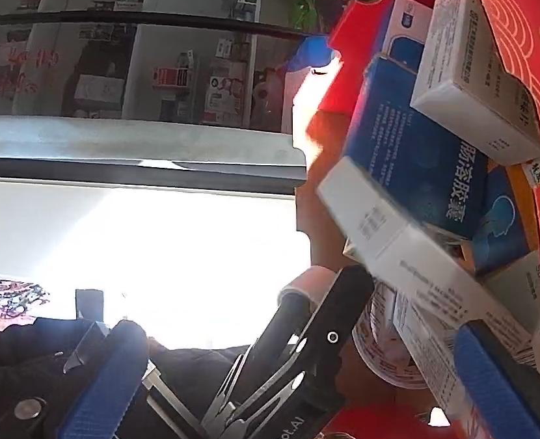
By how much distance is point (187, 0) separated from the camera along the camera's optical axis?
55.33 inches

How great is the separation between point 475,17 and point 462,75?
0.113 feet

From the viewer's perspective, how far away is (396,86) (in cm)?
19.6

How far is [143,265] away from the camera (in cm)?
99.0

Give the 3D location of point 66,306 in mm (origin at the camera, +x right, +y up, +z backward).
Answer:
(-719, -307, -1252)

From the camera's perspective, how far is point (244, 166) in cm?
100.4

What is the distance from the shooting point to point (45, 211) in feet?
3.054

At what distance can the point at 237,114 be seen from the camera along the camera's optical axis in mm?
1439

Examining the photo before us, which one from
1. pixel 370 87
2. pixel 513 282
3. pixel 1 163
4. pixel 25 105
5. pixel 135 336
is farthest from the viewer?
pixel 25 105

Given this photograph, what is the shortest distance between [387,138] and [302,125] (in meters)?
0.184

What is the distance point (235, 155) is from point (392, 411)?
0.801 metres

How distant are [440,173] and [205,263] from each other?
88.6 cm

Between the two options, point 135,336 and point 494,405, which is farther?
point 135,336

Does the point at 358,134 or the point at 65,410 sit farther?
the point at 358,134

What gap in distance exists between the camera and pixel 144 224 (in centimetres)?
98.8

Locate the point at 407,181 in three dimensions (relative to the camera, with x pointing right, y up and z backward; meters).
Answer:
(0.069, 0.019, -0.191)

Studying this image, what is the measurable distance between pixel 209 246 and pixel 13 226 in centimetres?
54.8

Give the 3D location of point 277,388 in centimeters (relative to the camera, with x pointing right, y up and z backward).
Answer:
(0.2, -6.6, -14.7)

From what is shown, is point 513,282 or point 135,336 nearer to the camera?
point 135,336

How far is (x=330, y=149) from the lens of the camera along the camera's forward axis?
1.208 ft

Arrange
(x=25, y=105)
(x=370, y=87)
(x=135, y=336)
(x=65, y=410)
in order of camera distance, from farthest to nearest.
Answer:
1. (x=25, y=105)
2. (x=370, y=87)
3. (x=135, y=336)
4. (x=65, y=410)

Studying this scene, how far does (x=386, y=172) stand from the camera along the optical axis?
19.2 cm
